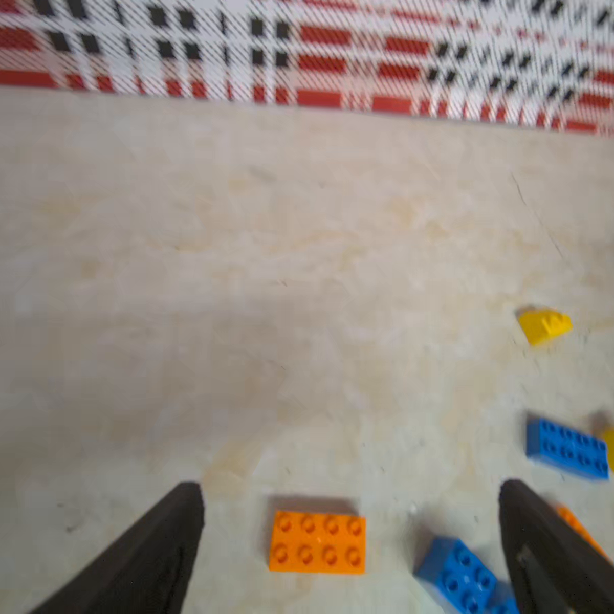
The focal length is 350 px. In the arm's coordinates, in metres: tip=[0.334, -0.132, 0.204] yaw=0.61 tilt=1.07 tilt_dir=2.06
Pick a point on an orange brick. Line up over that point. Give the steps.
Orange brick: at (318, 543)
Spot straight below the gripper: (296, 528)
Offset right in the image ≈ 0.014 m
Offset up in the image ≈ -0.008 m
Image right, in the arm's axes = (cos(yaw), sin(yaw)) = (cos(0.61), sin(0.61)) = (0.820, 0.573)
Image up, in the arm's axes = (-sin(yaw), cos(yaw)) = (-0.573, 0.820)
Move = offset right × image right + offset up × image up = 0.014 × (0.820, 0.573) + (-0.008) × (-0.573, 0.820) = (0.016, 0.001) m
Goal = tip + move = (0.334, -0.132) + (0.016, 0.001) = (0.350, -0.131) m
Length of the move = √(0.016² + 0.001²) = 0.016 m
Lined up already (within 0.02 m)? 0.016 < 0.02, so yes
